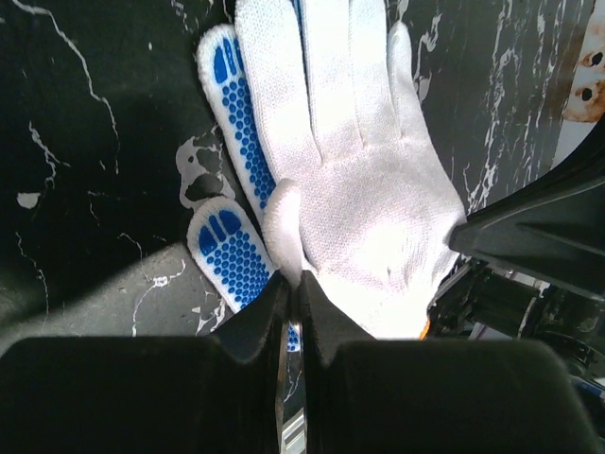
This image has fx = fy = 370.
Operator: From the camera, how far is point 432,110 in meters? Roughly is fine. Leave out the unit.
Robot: 0.27
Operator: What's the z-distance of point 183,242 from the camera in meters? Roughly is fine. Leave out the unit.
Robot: 0.16
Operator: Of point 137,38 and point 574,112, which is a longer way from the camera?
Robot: point 574,112
